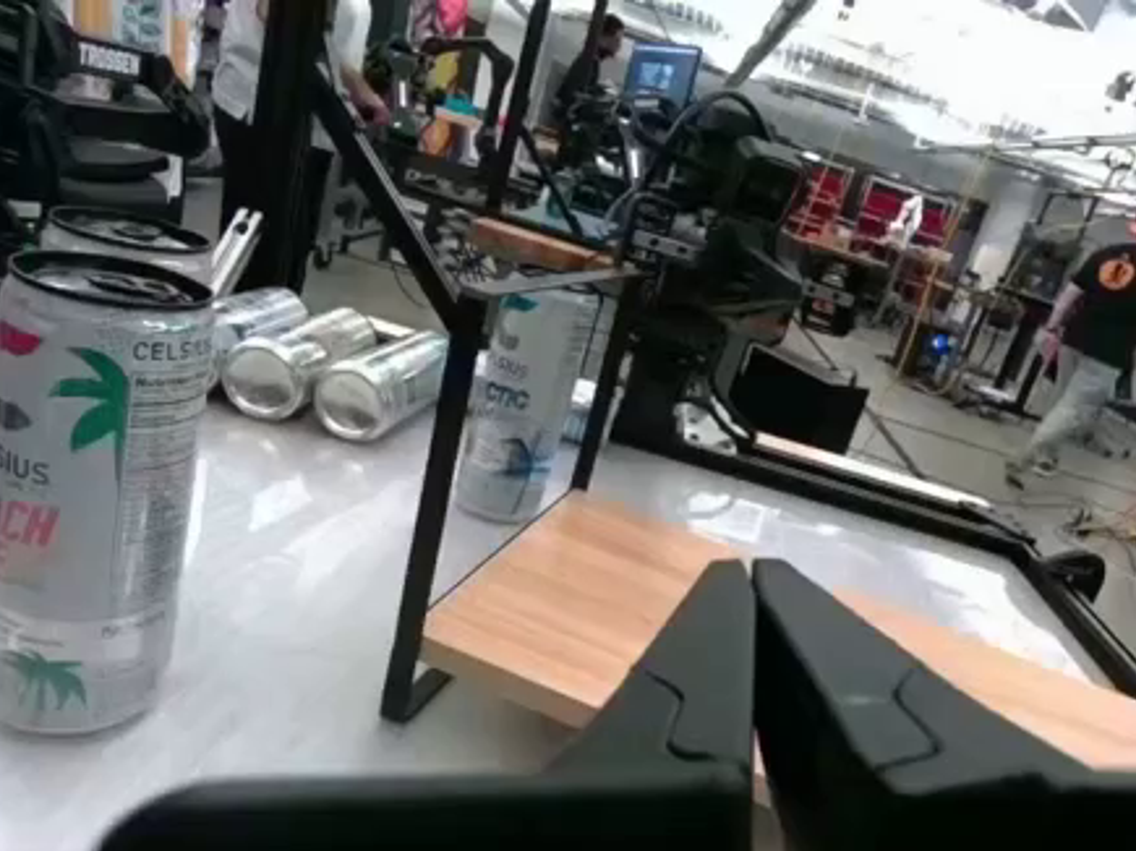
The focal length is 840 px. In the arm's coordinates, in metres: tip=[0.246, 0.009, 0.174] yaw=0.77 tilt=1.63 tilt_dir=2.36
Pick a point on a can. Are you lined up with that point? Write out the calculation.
Can: at (105, 322)
Where the gripper would land if lowered straight down: below the image
Offset right in the image ≈ -0.171 m
Offset up in the image ≈ 0.144 m
Image right, in the arm's axes = (cos(yaw), sin(yaw)) = (cos(0.77), sin(0.77)) = (0.718, 0.696)
Image up, in the arm's axes = (-sin(yaw), cos(yaw)) = (-0.696, 0.718)
Move = offset right * image right + offset up * image up = -0.171 * (0.718, 0.696) + 0.144 * (-0.696, 0.718) = (-0.223, -0.016) m
Goal = tip + move = (0.246, 0.009) + (-0.223, -0.016) = (0.023, -0.007) m
Length of the move = sqrt((-0.223)^2 + (-0.016)^2) = 0.224 m
Lined up (within 0.02 m)? 0.224 >= 0.02, so no
